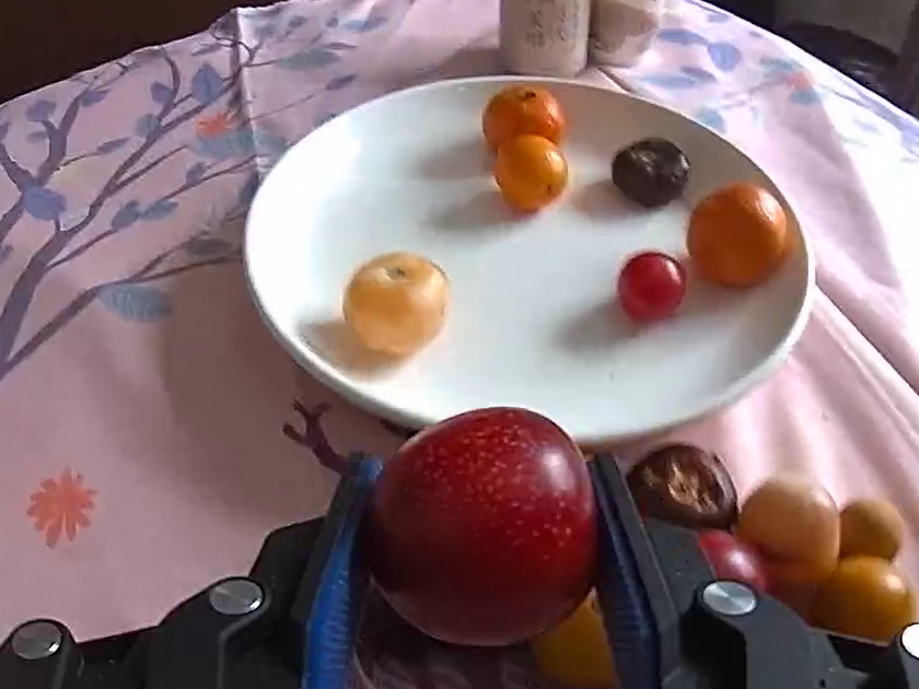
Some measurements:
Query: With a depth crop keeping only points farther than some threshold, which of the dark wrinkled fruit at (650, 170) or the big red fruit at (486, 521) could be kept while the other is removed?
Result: The dark wrinkled fruit.
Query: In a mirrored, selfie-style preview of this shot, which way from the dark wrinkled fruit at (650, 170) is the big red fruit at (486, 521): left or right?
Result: Right.
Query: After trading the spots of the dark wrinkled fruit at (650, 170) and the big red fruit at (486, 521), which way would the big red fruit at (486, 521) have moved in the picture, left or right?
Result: Right.
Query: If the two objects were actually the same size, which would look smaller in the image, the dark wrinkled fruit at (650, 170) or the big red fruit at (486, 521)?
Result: The dark wrinkled fruit.
